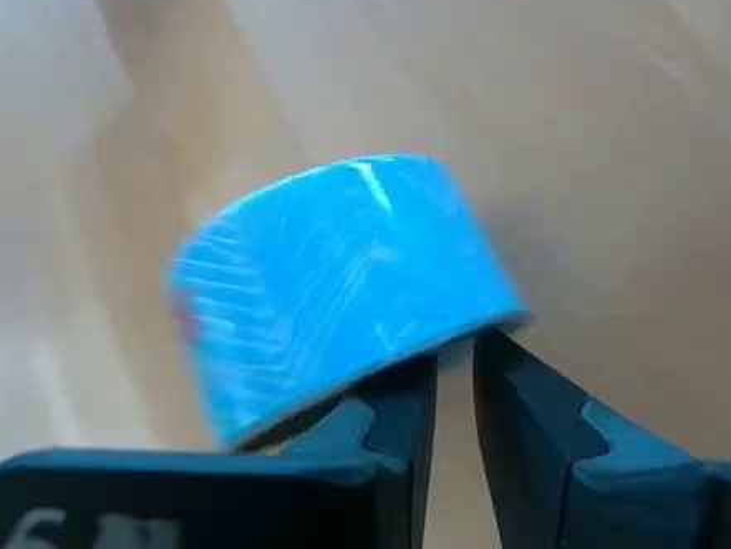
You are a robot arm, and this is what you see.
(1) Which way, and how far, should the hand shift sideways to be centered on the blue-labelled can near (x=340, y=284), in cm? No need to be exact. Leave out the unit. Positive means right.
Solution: -2
